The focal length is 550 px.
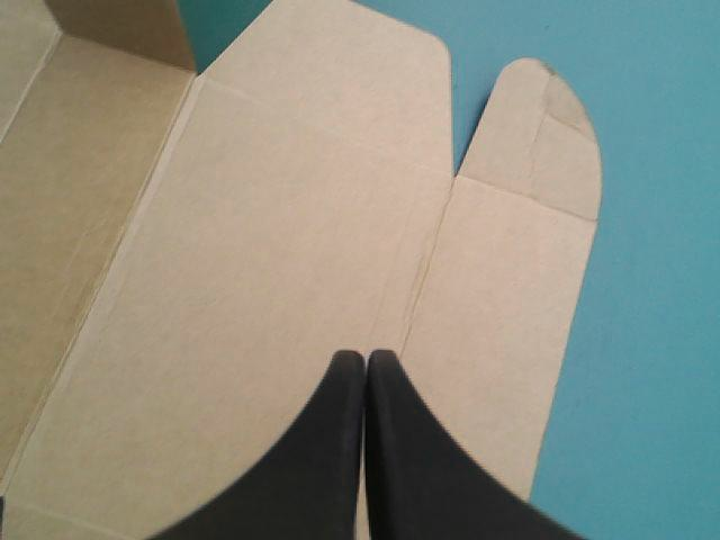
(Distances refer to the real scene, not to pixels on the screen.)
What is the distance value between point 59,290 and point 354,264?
0.18 meters

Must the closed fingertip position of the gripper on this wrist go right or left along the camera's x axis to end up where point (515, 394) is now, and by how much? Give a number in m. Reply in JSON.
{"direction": "right", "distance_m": 0.098}

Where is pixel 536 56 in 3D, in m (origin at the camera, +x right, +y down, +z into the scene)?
(0.127, -0.135, 0.402)

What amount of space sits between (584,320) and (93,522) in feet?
1.05

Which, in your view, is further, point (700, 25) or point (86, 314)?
point (700, 25)

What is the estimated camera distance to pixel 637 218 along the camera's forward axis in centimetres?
38.5

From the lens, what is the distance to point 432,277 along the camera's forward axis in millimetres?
363

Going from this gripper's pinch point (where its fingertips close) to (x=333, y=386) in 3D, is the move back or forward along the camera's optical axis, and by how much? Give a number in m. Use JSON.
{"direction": "back", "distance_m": 0.022}

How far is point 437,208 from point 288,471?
12.20 inches

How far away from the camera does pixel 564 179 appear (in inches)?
15.17

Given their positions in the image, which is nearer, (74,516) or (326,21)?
(74,516)

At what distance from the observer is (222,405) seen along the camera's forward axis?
13.16 inches

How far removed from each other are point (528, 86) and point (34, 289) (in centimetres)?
35.0

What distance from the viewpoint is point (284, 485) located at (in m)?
0.07

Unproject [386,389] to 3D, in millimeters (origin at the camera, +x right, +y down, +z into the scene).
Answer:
(5, 26, 99)

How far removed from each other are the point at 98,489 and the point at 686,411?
14.27 inches

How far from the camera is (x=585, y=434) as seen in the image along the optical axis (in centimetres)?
35.1

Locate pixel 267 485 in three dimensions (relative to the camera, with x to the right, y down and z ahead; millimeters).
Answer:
(-11, 30, 70)

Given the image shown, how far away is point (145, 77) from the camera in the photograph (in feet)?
1.21

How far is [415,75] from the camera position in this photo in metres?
0.39

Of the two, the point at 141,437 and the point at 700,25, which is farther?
the point at 700,25

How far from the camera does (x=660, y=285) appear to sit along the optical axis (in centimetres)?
37.6

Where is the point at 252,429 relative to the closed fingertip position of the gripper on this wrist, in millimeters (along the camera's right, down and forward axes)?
(-65, 78, 211)

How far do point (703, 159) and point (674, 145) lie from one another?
0.02 meters

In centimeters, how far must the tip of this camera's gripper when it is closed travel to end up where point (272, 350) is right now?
23.0
